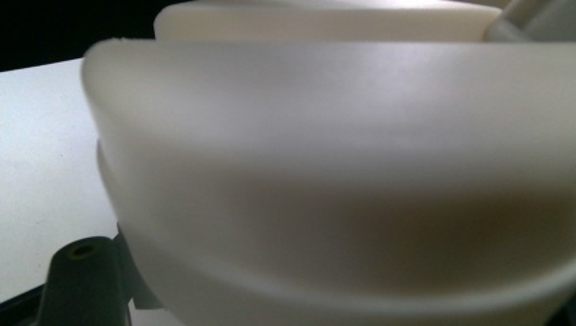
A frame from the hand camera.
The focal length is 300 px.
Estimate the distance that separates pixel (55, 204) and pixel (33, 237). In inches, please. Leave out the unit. 0.9
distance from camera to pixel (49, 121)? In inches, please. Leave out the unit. 9.7
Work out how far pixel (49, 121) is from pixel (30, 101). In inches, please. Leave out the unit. 2.1
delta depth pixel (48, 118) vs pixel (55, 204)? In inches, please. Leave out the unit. 3.0
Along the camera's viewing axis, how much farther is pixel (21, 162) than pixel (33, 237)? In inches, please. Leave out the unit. 1.9
